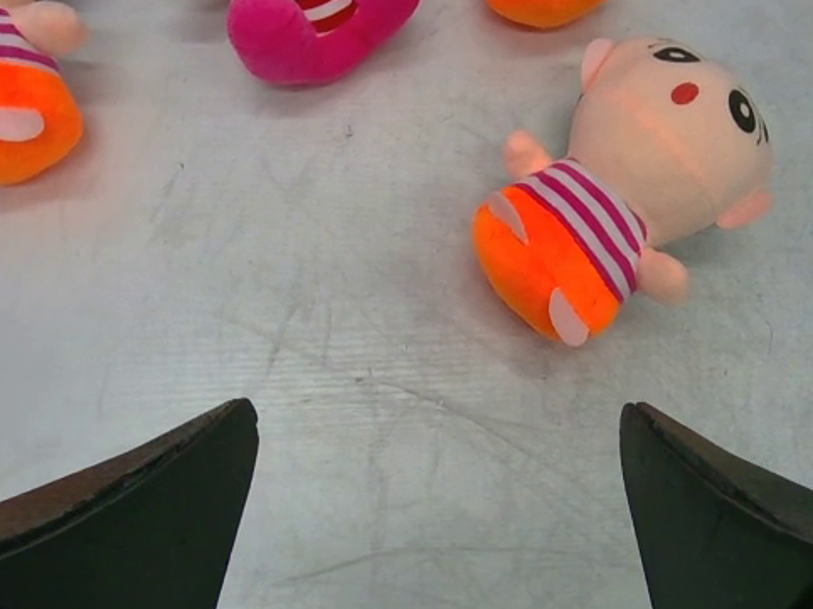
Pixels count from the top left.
### If the pink-striped doll seen at (x=318, y=2) were spun around to face directly toward the mid peach doll seen at (x=665, y=162), which side of the picture would it be facing, left or right?
right

### Is a small leftward camera yaw a good way to centre the mid peach doll seen at (x=665, y=162)?
no

